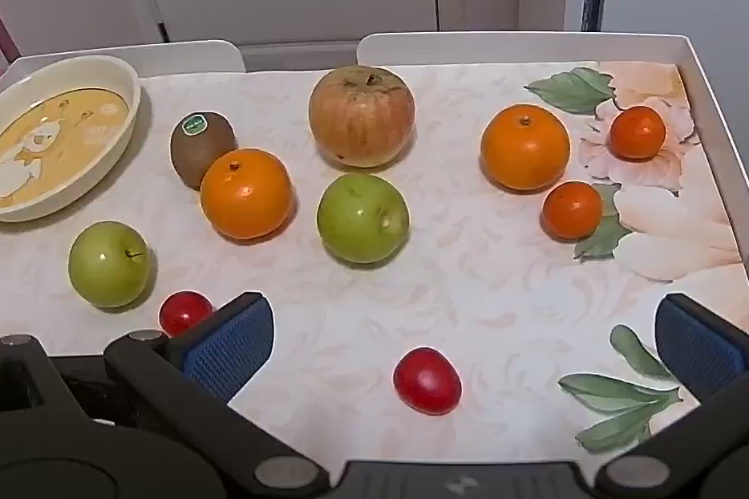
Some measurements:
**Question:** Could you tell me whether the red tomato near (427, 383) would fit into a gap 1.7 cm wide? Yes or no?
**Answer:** No.

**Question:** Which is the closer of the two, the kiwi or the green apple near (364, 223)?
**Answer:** The green apple.

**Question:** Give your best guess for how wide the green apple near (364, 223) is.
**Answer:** About 5.4 cm.

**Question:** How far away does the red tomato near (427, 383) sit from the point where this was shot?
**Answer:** About 28.0 cm.

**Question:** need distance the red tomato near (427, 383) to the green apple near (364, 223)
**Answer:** About 9.8 cm.

